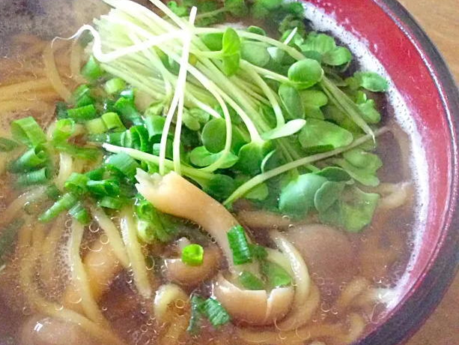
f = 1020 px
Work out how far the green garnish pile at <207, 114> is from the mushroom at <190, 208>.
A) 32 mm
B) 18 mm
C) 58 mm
A
